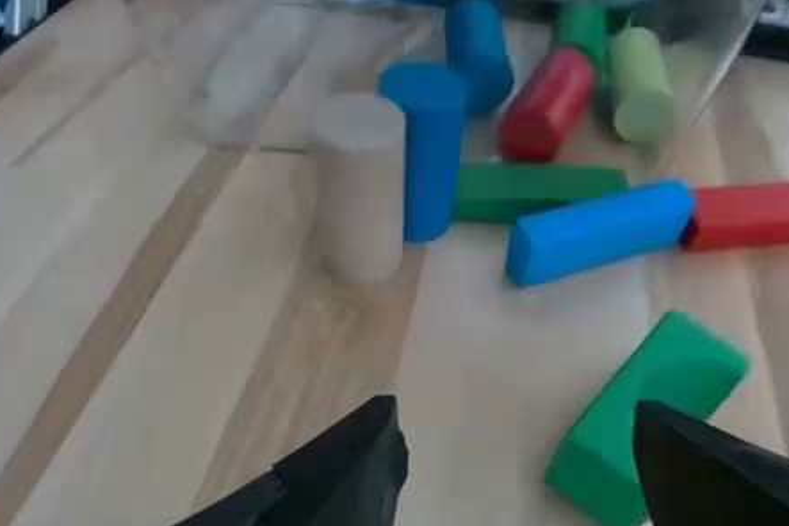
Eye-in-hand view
Which word, left or right, makes 'the light green cylinder located at (640, 79) is not to the ___ of the gripper' true from the camera's view?
left
If the left and right halves of the photo were swapped, would the light green cylinder located at (640, 79) end up in the left half?
yes
In top-left-origin pixel coordinates, would checking whether the y of the blue cylinder located at (426, 88) is below the y of the green bar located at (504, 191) numerically return true?
yes
